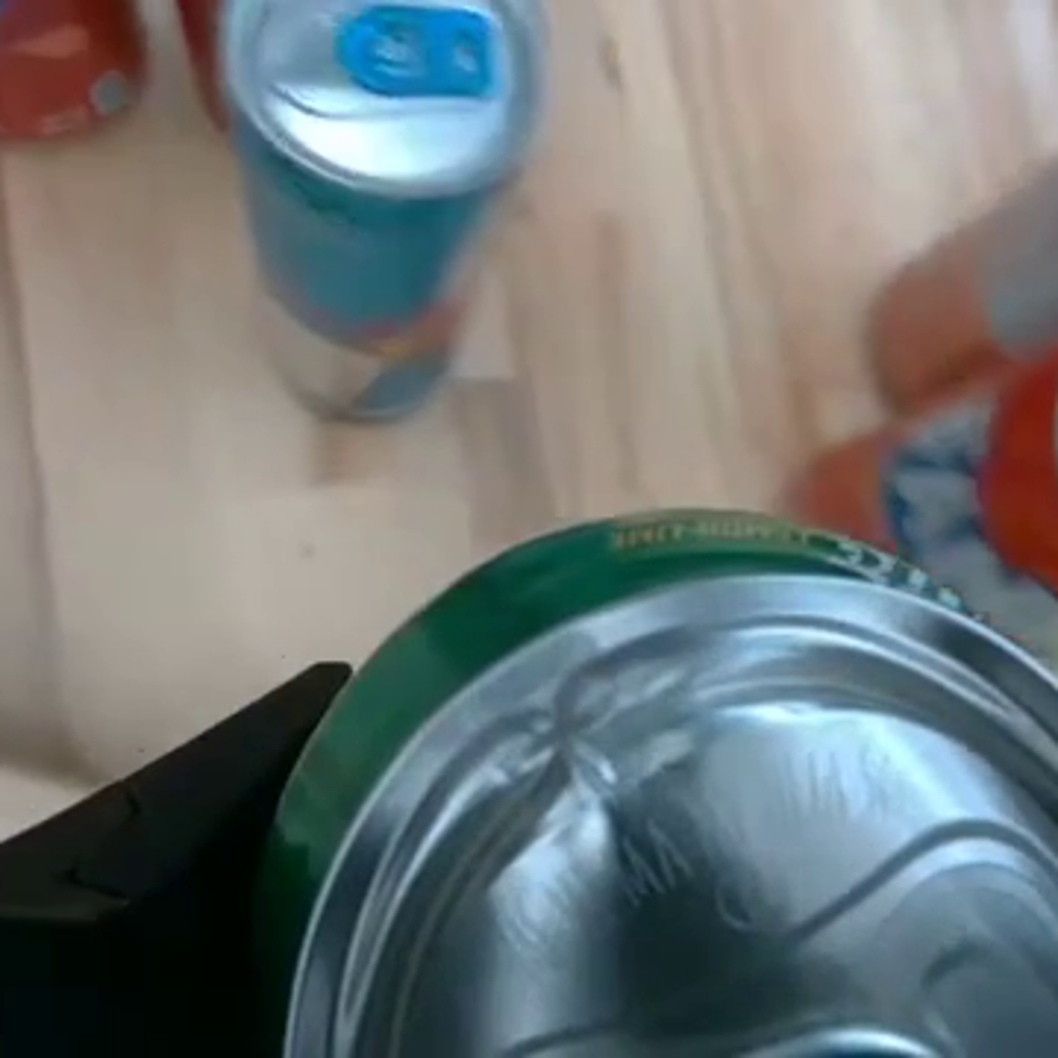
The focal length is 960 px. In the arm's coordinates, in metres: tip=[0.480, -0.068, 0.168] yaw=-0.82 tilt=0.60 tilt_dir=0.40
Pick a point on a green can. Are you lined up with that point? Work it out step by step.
Green can: pixel (759, 824)
Going straight down, the gripper lands at: (653, 699)
Offset right in the picture ~ -0.012 m (measured in the arm's xy plane; from this camera angle, the point appears right of the landing spot)
Offset up in the picture ~ -0.009 m
Picture right, in the arm's axes = (cos(yaw), sin(yaw)) = (cos(-0.82), sin(-0.82)) = (0.682, -0.731)
Picture up, in the arm's axes = (-sin(yaw), cos(yaw)) = (0.731, 0.682)
Move = offset right * picture right + offset up * picture up = -0.012 * (0.682, -0.731) + (-0.009) * (0.731, 0.682) = (-0.015, 0.003) m
Target = tip + move = (0.480, -0.068) + (-0.015, 0.003) = (0.465, -0.065) m
Distance to move = sqrt((-0.015)**2 + 0.003**2) = 0.015 m
Lined up (within 0.02 m)? 0.015 < 0.02, so yes
